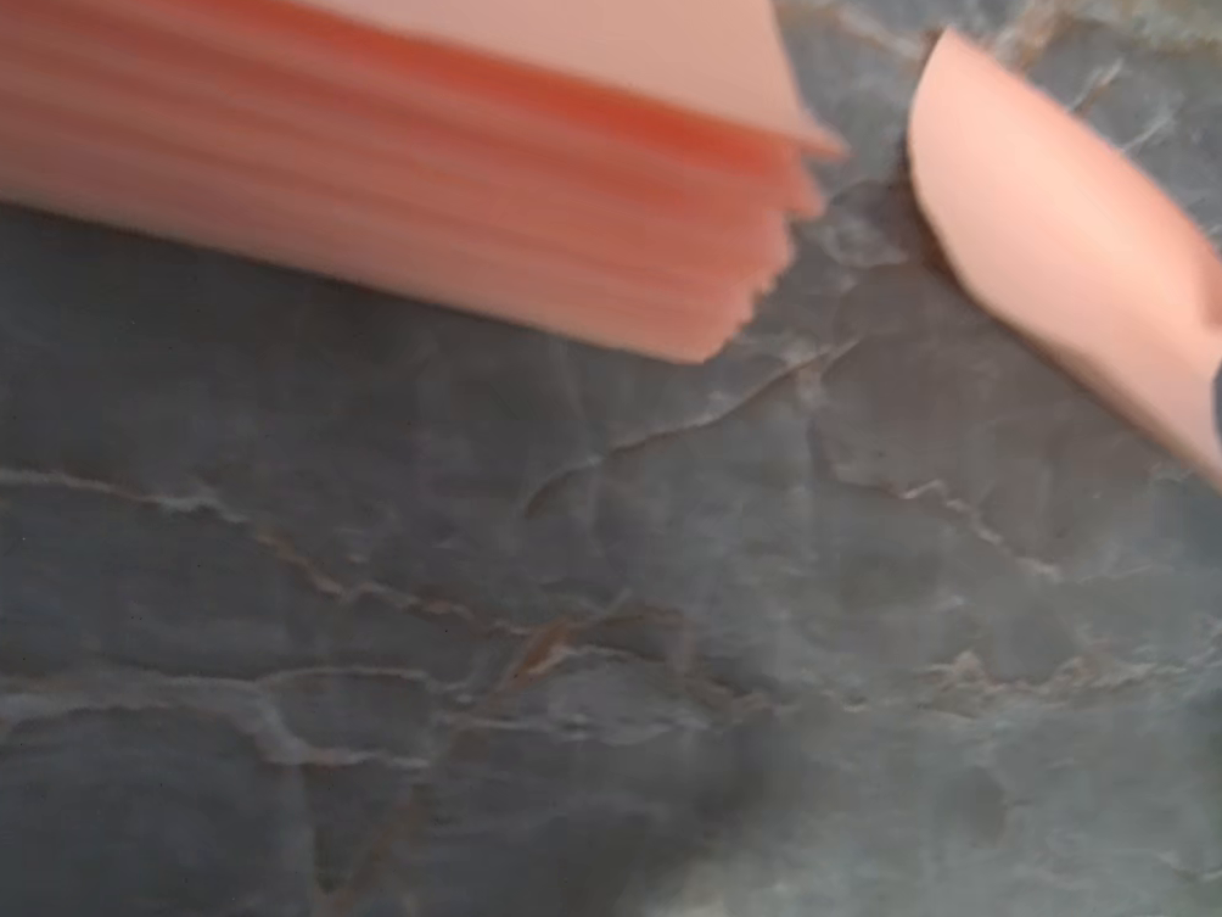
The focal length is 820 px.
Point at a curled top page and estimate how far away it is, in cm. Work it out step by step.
Location: (1083, 258)
Opposite edges: (1082, 381), (1199, 231)
Size in pixels = sqrt((1199 - 1082)**2 + (381 - 231)**2) = 190 px
True size ~ 3.3 cm
Depth = focal length * true size / size in pixels = 820 * 3.3 / 190 = 14.2 cm
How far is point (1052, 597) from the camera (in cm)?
14.0
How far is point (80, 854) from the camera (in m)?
0.087
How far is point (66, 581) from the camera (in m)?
0.085
